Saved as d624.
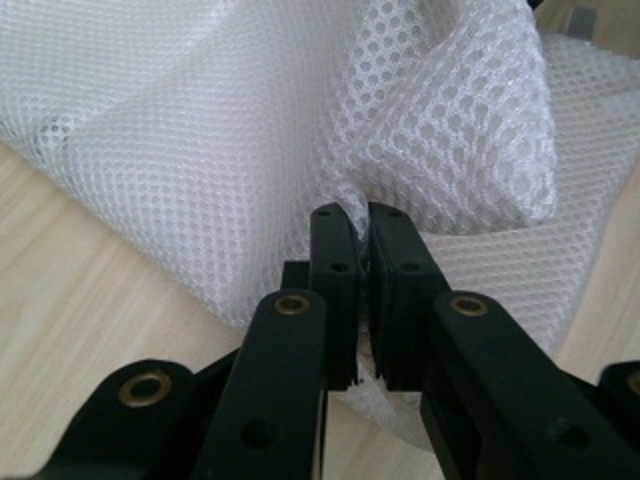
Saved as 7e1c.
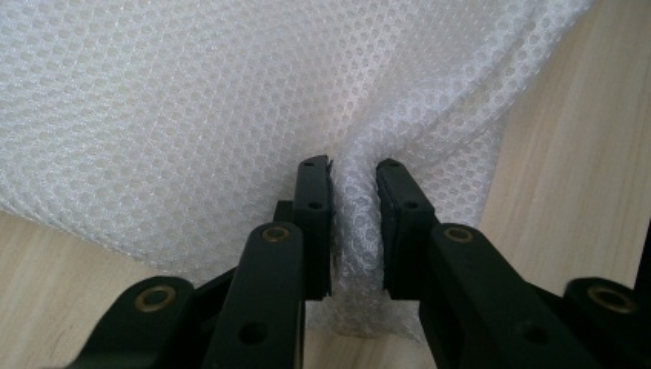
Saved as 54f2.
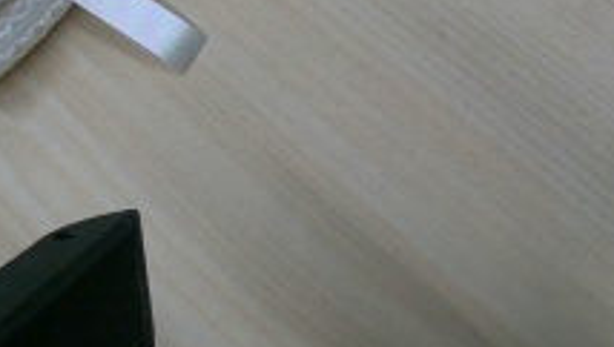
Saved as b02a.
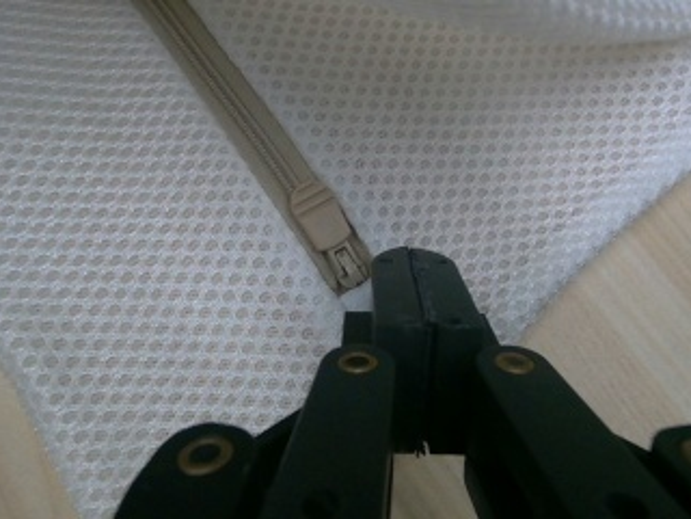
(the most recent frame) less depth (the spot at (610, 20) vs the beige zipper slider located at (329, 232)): beige zipper slider located at (329, 232)
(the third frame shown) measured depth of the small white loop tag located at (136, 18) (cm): 15.2
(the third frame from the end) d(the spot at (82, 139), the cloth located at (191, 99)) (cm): 4.1
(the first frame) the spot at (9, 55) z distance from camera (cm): 18.1
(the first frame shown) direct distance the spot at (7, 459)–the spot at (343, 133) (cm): 15.4
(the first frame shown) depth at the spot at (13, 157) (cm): 18.1
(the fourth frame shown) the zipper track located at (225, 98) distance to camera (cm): 12.4
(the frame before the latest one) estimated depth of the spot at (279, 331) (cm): 13.9
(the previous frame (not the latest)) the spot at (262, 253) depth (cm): 14.2
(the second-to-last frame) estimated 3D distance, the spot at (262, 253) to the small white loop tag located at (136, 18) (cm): 6.2
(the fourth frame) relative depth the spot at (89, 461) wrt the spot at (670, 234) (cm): -2.6
